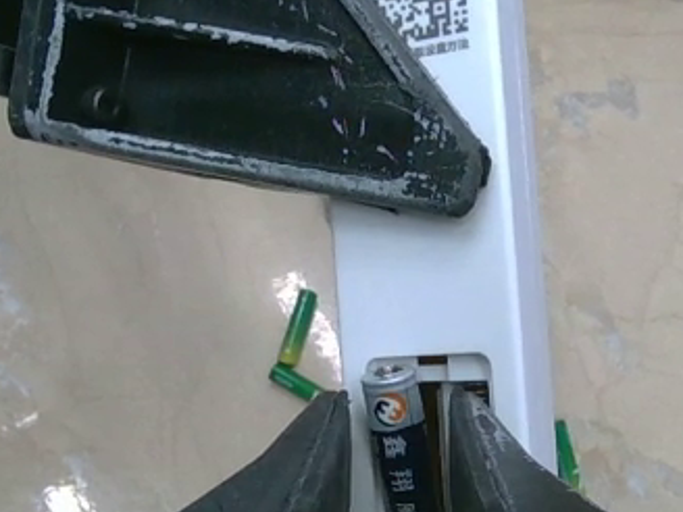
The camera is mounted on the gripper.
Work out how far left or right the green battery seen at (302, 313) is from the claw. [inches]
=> The lateral move that lines the hand up with the green battery seen at (302, 313) is 2.1 in left.
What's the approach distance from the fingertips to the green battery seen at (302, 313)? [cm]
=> The approach depth from the fingertips to the green battery seen at (302, 313) is about 19.9 cm.
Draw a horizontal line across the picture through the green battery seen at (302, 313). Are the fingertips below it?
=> Yes.
